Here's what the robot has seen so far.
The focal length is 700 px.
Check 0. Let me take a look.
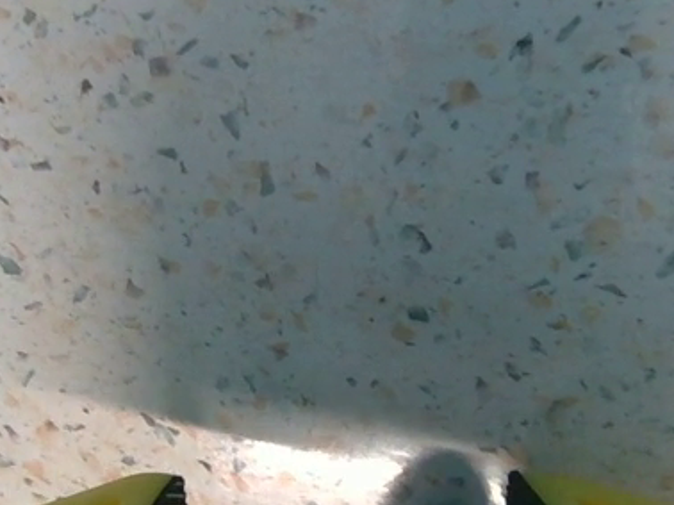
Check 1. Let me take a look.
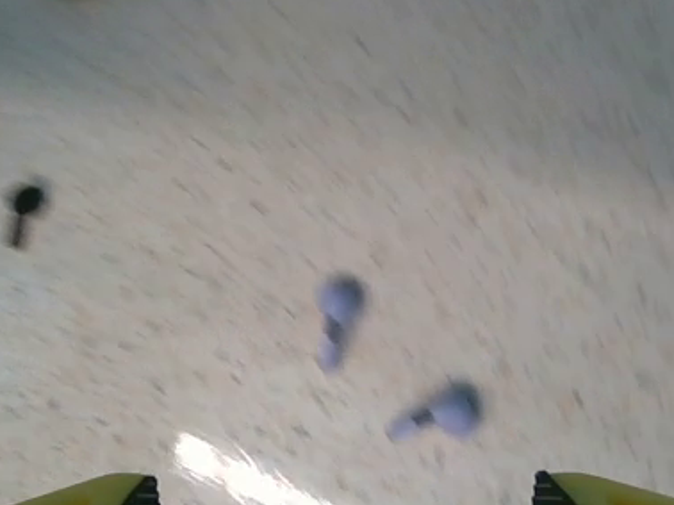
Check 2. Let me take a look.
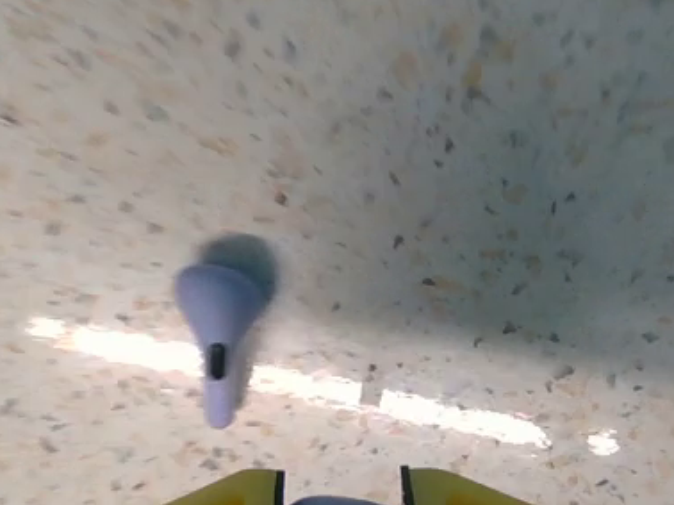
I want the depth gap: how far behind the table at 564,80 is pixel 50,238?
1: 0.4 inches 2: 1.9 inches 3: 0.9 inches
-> 3: 0.9 inches
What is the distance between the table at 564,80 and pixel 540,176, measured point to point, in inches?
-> 0.6 inches
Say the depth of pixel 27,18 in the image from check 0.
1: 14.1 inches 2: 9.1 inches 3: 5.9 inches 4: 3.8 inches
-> 4: 3.8 inches
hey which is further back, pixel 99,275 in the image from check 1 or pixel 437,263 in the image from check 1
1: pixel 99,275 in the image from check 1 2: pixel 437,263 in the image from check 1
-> 1: pixel 99,275 in the image from check 1
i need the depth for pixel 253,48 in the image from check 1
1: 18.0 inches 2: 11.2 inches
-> 2: 11.2 inches
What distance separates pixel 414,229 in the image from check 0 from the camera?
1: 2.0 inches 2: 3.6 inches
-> 2: 3.6 inches
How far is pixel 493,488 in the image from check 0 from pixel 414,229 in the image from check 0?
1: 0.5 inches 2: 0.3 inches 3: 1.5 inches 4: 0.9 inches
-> 3: 1.5 inches
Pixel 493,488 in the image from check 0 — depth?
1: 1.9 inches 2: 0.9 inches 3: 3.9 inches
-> 3: 3.9 inches
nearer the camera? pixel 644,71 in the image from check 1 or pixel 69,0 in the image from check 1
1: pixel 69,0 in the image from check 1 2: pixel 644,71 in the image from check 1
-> 2: pixel 644,71 in the image from check 1
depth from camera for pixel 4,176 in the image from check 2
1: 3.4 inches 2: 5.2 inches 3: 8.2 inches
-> 2: 5.2 inches
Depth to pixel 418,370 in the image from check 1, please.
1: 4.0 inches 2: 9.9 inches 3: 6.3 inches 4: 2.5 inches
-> 2: 9.9 inches
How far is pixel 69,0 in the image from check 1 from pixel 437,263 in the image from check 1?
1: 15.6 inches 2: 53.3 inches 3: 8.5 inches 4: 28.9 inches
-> 3: 8.5 inches
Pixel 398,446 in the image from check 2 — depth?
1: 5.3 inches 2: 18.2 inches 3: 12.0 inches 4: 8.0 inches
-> 1: 5.3 inches
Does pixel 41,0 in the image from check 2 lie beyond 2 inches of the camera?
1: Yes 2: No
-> 1: Yes
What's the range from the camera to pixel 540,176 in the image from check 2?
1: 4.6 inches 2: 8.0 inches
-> 1: 4.6 inches
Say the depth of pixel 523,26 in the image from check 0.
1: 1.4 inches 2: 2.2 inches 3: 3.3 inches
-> 3: 3.3 inches
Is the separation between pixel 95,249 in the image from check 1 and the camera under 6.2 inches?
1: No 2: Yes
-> 1: No
